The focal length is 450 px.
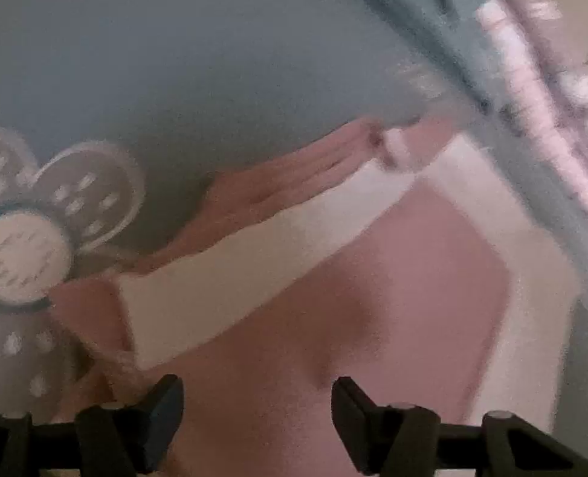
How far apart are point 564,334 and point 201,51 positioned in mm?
420

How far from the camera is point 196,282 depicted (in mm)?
184

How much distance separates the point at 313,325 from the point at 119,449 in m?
0.131

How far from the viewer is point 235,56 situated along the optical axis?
1.174 ft

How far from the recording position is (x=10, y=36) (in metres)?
0.238

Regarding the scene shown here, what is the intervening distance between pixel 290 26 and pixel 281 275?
36.1cm

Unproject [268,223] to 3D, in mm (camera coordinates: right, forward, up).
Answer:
(-12, 224, 7)

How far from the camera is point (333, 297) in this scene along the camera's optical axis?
0.701 ft

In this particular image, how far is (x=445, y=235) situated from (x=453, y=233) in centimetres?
1.5

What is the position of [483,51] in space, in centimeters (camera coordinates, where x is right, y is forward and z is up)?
(34.5, 72.5, 34.6)

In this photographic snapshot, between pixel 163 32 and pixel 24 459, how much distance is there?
13.23 inches

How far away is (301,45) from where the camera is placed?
0.442 metres

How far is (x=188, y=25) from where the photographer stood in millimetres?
353

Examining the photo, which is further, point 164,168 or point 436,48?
point 436,48

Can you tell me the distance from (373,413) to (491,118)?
0.744 metres

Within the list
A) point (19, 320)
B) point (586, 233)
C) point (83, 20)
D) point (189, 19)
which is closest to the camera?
point (19, 320)

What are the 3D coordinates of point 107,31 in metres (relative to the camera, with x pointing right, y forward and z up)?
(-0.133, 0.290, 0.156)

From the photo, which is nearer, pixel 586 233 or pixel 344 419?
pixel 344 419

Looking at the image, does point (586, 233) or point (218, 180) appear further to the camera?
point (586, 233)

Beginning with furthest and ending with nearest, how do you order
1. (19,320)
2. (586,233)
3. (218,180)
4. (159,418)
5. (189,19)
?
(586,233) > (189,19) > (218,180) > (19,320) > (159,418)

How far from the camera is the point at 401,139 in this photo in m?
0.378

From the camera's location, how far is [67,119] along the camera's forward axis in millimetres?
225

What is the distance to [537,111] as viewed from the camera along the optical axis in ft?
2.436
